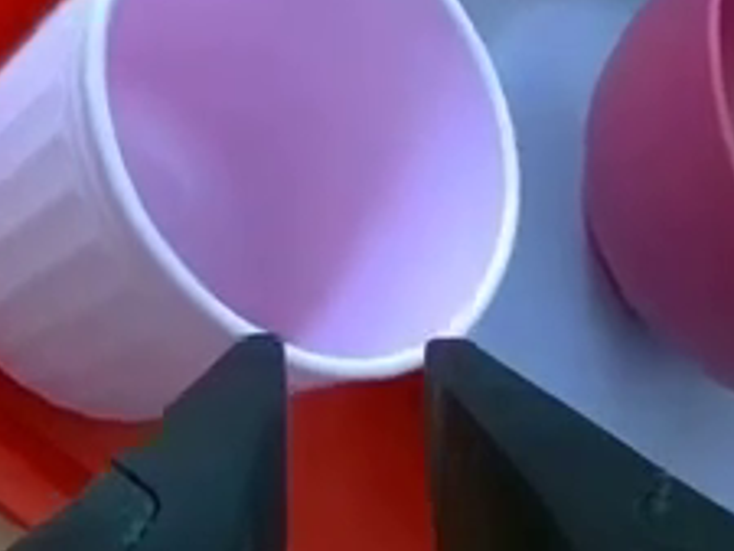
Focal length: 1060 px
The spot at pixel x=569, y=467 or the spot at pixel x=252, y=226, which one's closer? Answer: The spot at pixel x=569, y=467
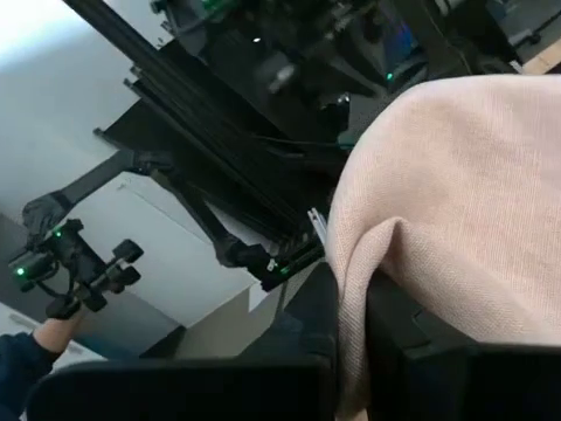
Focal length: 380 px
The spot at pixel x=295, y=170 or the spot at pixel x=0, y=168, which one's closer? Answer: The spot at pixel x=295, y=170
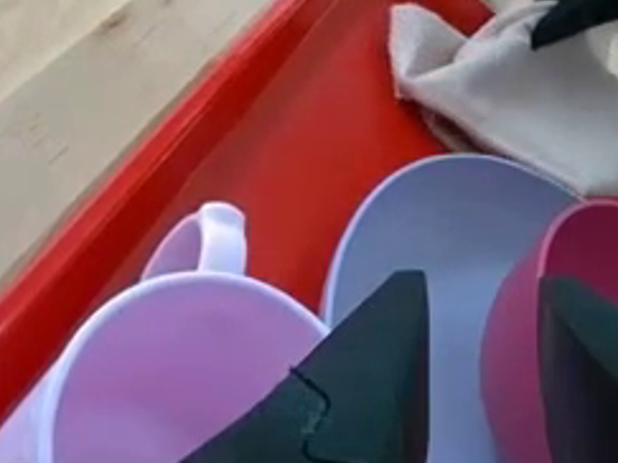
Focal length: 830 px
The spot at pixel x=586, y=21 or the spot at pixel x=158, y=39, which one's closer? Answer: The spot at pixel x=158, y=39
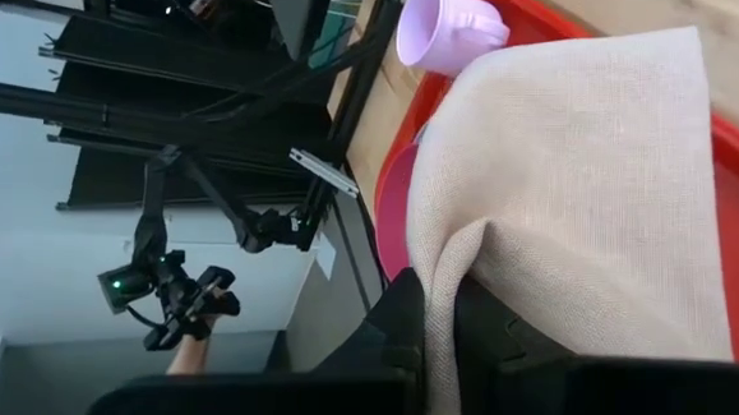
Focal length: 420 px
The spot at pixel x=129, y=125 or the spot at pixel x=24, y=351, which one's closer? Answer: The spot at pixel x=129, y=125
